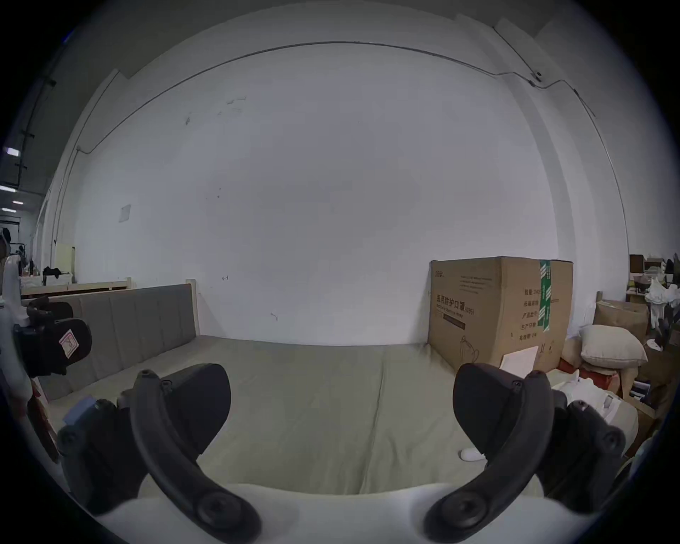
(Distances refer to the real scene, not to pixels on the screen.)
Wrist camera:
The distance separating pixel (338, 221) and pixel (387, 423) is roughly 98.3 centimeters.
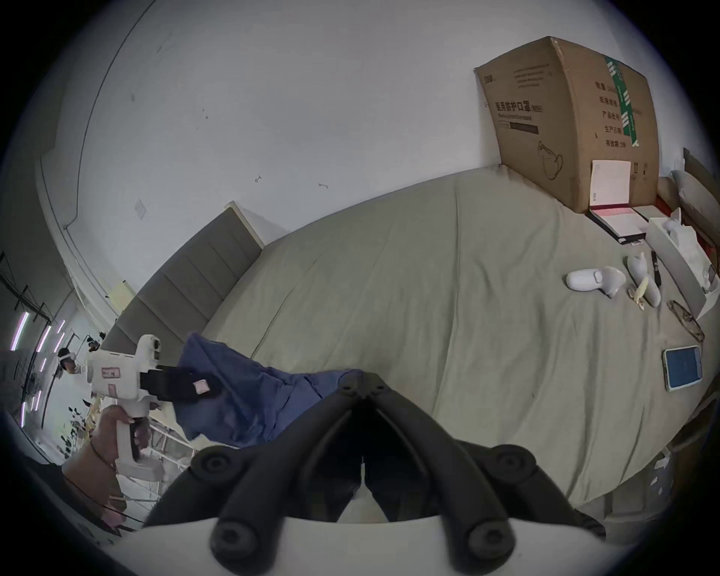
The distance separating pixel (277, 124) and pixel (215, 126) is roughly 42.4 centimeters.
